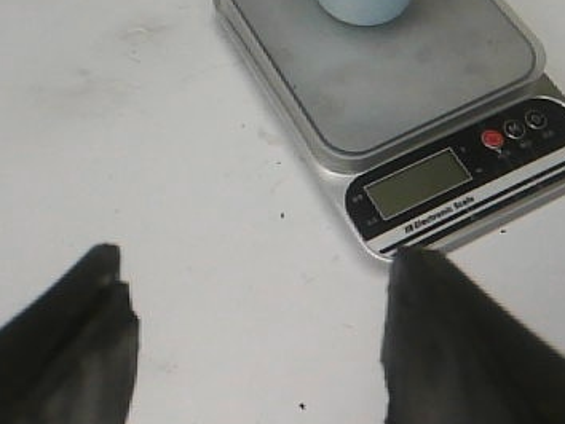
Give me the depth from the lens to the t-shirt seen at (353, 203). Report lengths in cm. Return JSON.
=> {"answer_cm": null}
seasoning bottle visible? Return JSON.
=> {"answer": false}
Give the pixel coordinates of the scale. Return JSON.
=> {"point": [428, 94]}
